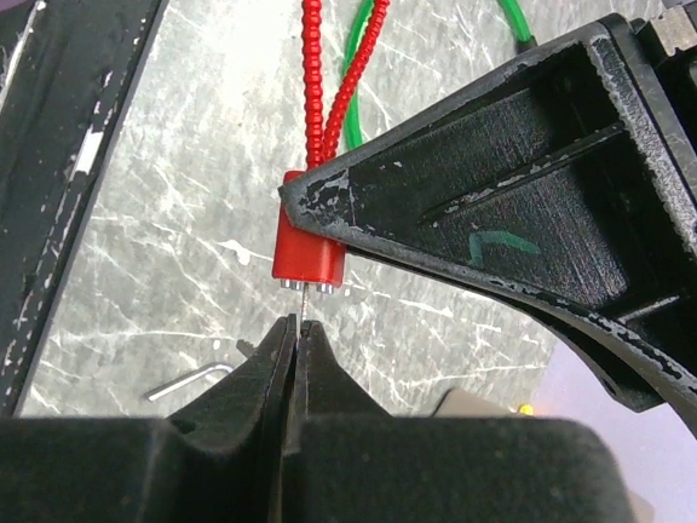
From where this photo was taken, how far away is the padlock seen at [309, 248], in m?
About 0.145 m
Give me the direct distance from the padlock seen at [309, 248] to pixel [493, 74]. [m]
About 0.063 m
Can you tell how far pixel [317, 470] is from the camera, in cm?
About 3.1 cm
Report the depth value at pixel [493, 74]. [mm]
About 125 mm
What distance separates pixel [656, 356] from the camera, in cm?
About 11.5 cm
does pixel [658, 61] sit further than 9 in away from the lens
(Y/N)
N
